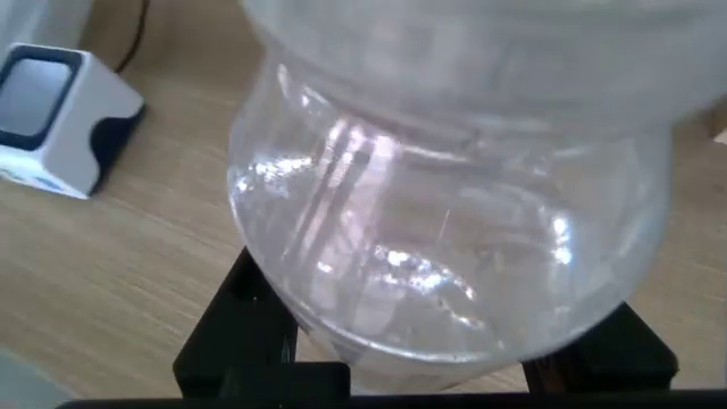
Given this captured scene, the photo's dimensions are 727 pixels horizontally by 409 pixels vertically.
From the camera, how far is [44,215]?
32.6cm

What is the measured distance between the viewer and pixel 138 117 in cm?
35.3

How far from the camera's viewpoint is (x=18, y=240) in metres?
0.320
